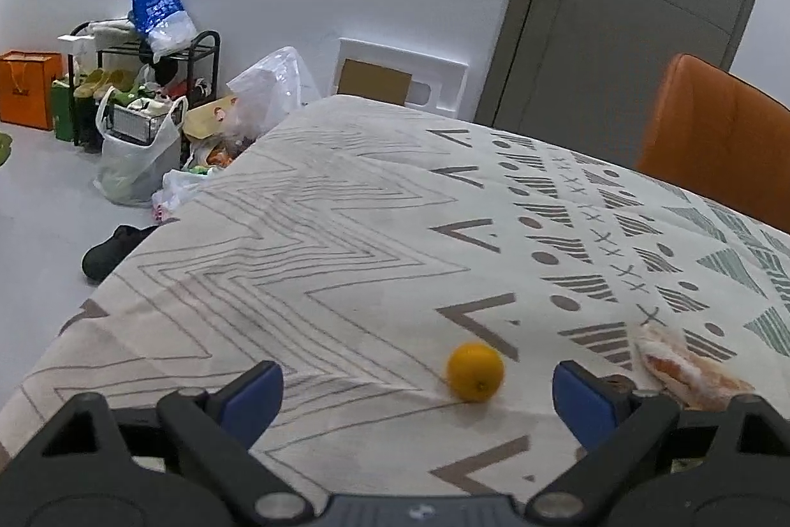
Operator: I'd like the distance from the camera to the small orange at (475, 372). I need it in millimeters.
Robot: 191 mm
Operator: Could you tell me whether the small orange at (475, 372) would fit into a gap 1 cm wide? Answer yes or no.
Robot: no
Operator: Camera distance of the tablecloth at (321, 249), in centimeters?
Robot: 25.4 cm
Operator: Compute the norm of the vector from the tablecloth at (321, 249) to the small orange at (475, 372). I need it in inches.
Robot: 4.4 in
